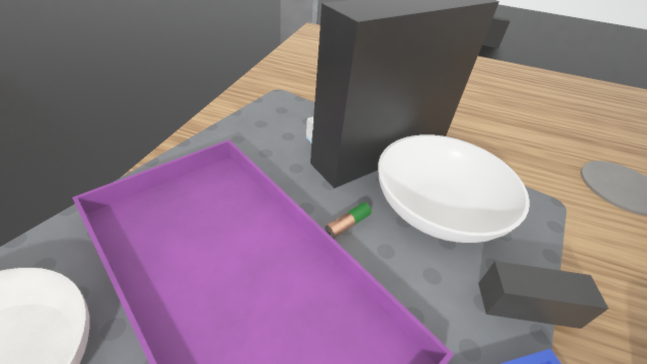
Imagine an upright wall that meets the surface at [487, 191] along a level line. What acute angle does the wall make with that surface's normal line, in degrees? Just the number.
41
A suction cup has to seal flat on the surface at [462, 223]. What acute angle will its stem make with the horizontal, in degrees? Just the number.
88
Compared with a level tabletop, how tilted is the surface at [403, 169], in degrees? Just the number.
40
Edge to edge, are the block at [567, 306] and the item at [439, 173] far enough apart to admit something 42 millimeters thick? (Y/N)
N
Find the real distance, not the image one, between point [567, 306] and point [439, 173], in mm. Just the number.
177
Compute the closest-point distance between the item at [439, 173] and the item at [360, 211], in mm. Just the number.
18
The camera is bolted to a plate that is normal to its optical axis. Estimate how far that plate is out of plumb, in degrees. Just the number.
43
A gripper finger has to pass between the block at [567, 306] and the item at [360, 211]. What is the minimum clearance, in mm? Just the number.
112
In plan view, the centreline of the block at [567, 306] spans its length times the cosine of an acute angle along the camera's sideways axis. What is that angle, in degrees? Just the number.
7
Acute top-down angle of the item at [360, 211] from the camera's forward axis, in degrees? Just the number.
45
